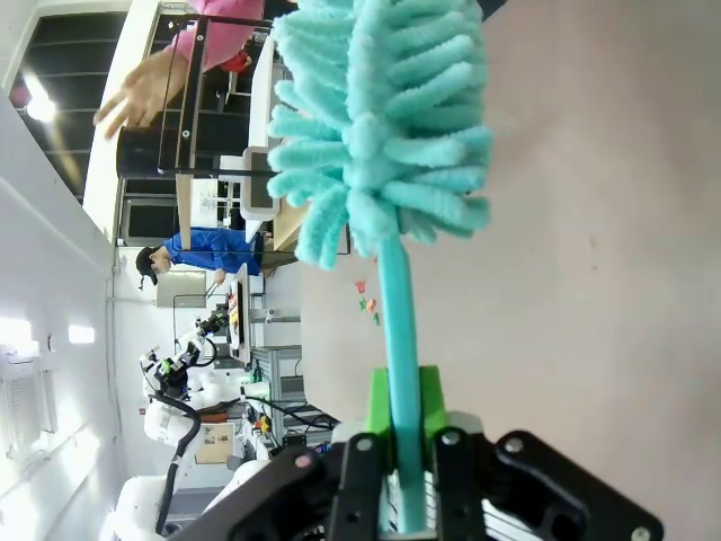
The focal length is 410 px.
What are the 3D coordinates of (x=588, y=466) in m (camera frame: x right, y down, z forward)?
(0.222, 0.173, 0.313)

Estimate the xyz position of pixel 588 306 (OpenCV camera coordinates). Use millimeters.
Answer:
(213, 22, 327)

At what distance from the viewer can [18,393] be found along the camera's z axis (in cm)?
211.6

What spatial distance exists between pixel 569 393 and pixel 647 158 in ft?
0.740

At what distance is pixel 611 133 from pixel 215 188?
514.1 centimetres

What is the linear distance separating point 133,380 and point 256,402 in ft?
12.440

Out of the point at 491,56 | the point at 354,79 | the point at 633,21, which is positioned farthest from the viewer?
the point at 491,56

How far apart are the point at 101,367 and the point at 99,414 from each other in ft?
2.044

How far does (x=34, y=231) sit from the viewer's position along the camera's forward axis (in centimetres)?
254.4

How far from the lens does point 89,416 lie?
3.807 metres

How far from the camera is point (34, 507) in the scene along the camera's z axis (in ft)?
6.356

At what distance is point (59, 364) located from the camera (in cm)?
305.7

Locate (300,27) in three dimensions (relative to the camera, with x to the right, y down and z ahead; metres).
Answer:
(-0.017, -0.084, 0.118)

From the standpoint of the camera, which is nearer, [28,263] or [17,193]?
[17,193]

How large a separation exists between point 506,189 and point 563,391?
0.223 metres

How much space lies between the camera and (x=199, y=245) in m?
2.442

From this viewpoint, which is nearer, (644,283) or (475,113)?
(475,113)

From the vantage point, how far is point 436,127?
0.378 ft

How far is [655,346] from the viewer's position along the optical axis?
0.261 metres

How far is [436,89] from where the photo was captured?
10.8 cm

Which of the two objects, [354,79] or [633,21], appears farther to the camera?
[633,21]

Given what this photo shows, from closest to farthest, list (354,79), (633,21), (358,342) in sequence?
(354,79)
(633,21)
(358,342)

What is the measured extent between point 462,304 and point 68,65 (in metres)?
6.193
